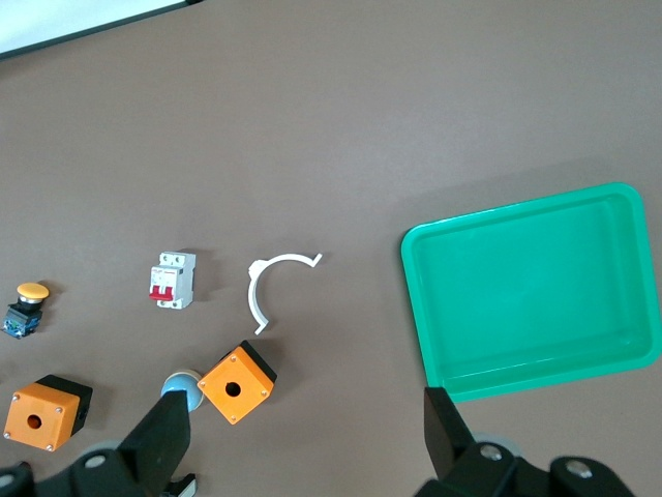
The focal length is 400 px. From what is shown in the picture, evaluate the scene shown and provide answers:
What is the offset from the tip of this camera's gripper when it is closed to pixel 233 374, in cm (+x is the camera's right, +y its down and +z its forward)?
(-12.8, 11.2, 39.0)

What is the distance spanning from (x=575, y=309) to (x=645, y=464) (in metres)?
0.262

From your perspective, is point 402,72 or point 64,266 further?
point 64,266

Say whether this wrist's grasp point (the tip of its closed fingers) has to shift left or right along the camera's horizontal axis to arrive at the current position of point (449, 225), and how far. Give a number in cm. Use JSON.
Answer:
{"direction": "right", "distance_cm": 17.3}

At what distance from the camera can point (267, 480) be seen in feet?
2.073

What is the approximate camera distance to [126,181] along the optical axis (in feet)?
1.965

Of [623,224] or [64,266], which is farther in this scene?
[64,266]

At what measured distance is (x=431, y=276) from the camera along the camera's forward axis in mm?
587

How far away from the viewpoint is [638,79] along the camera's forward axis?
21.57 inches

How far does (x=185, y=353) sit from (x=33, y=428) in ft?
0.753

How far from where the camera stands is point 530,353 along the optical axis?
58.9 cm

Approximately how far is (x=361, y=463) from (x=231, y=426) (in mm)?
212

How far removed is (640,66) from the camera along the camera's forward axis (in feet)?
1.792

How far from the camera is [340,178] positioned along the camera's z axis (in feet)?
1.909

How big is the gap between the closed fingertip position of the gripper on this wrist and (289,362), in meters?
0.465

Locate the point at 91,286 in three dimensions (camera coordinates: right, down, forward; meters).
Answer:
(-0.376, 0.056, 0.617)

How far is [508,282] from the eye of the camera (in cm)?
58.1

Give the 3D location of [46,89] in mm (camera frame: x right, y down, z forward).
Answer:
(-430, -240, 592)

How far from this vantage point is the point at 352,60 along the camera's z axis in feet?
1.855

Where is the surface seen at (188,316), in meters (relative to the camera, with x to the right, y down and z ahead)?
(-0.222, 0.102, 0.613)

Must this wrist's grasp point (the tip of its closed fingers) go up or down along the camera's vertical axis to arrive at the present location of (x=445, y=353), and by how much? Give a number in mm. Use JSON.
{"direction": "down", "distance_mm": 94}

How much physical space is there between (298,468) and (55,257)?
50.3cm

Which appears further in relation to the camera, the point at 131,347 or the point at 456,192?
the point at 131,347

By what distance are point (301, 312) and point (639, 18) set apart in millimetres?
621

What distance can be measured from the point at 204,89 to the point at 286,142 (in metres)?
0.142
